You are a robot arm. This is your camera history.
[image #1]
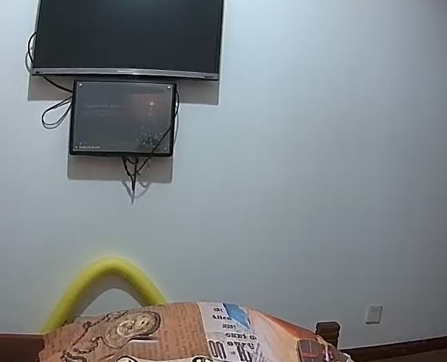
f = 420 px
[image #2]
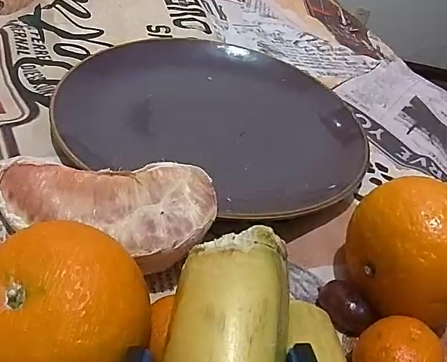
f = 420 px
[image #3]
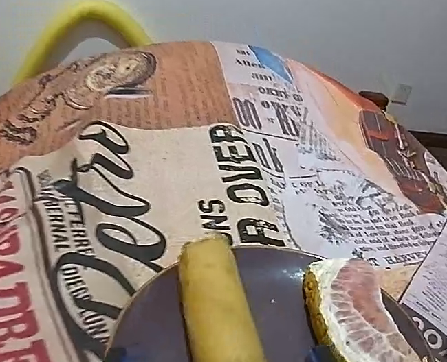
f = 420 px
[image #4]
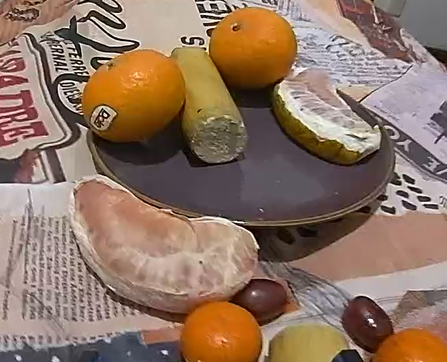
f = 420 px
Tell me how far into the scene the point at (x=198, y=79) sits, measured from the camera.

~0.27 metres.

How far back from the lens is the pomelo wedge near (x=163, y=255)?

~0.18 metres.

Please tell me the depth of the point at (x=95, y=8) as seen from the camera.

~0.43 metres.

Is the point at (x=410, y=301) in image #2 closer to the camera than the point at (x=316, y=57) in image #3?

Yes.

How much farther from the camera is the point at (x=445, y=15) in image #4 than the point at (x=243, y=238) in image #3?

1.41 metres.

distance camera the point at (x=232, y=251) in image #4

~0.18 metres.

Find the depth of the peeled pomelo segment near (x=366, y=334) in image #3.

~0.23 metres.

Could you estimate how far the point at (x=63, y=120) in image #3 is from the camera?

~0.49 metres.

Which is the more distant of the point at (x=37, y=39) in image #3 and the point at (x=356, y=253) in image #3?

The point at (x=37, y=39) in image #3.

